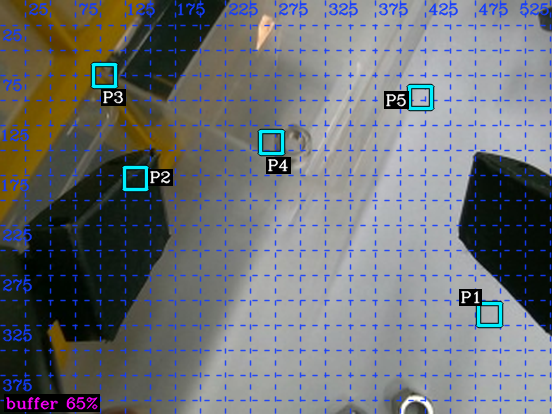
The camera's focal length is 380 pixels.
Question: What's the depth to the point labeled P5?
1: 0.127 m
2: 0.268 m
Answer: 2: 0.268 m

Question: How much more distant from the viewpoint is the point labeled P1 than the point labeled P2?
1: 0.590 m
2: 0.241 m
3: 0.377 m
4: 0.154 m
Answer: 4: 0.154 m

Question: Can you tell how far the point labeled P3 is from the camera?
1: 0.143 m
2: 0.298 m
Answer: 1: 0.143 m

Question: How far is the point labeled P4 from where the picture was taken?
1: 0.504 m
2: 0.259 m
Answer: 2: 0.259 m

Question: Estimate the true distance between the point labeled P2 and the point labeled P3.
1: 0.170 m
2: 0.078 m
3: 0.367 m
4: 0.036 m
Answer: 2: 0.078 m

